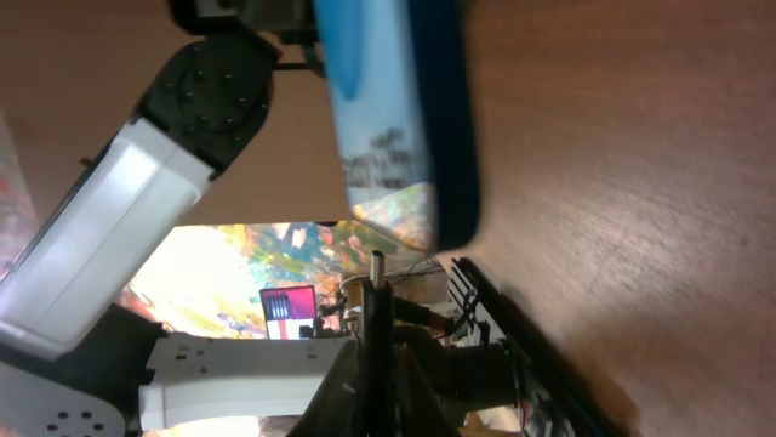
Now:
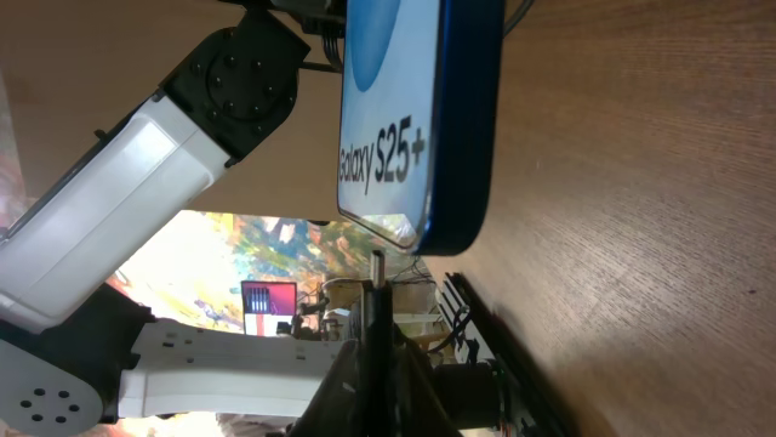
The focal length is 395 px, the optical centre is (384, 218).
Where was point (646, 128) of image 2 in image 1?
[627, 90]
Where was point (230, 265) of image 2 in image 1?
[247, 275]
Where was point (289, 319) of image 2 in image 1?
[310, 322]
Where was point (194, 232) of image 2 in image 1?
[207, 246]
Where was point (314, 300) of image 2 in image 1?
[333, 301]
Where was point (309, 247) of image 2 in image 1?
[322, 249]
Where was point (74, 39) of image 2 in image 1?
[67, 71]
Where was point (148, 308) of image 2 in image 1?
[160, 324]
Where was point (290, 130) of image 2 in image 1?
[286, 135]
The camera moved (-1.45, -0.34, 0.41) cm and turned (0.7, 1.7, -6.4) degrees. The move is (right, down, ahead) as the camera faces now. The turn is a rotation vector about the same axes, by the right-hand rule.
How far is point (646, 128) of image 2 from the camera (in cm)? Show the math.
Match in image 1: (627, 90)
Lens distortion: small
With the camera's turn undone = (627, 90) rotated by (-0.7, -1.7, 6.4) degrees = (622, 124)
Disparity in x = 622 - 646 = -24 px
Pixels from centre = 622 - 384 = 238 px
Depth = (focal length · move right - pixels from centre · move ahead) / disparity = (395 · (-1.45) - 238 · 0.41) / (-24) = (-572.75 - 97.58) / (-24) = -670.33 / (-24) = 27.9 cm
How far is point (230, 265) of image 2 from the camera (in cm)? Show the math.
Match in image 1: (247, 275)
Lens distortion: small
With the camera's turn undone = (247, 275) rotated by (-0.7, -1.7, 6.4) degrees = (228, 264)
Disparity in x = 228 - 230 = -2 px, too small to triangulate
Depth ≈ 245.0 cm
